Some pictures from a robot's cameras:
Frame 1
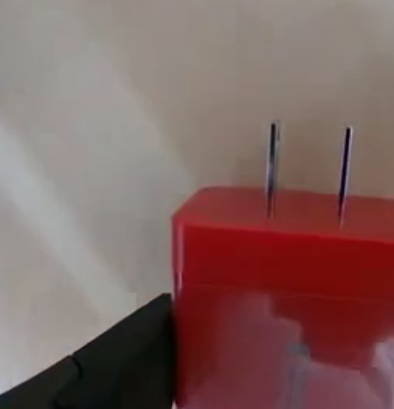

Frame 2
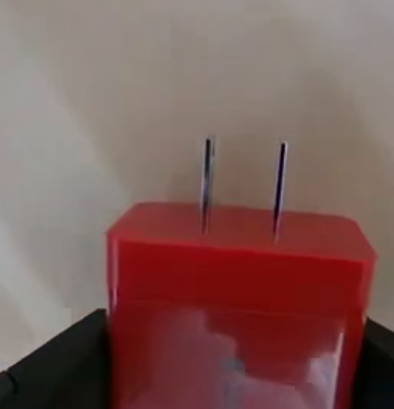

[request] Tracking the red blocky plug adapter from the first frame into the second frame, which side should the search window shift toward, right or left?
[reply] Left
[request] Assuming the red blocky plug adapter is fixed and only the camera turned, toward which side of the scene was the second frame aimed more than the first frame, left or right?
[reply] Right
